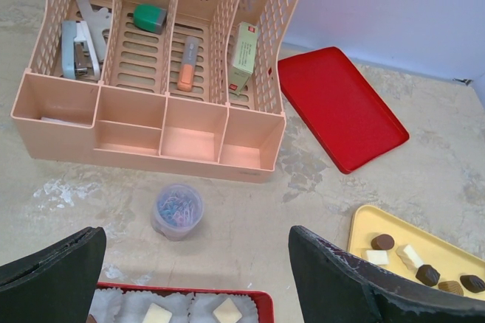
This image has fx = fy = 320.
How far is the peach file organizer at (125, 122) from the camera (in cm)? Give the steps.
Actual size ≈ 32.8 cm
Edges: (26, 68), (280, 91)
Apparent size = √((280 − 26)² + (91 − 68)²) = 255 px
Distance = focal length × actual size / apparent size = 320 × 32.8 / 255 = 41.2 cm
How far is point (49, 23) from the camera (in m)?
0.419
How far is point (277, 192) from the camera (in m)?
0.485
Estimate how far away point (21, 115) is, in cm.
35.5
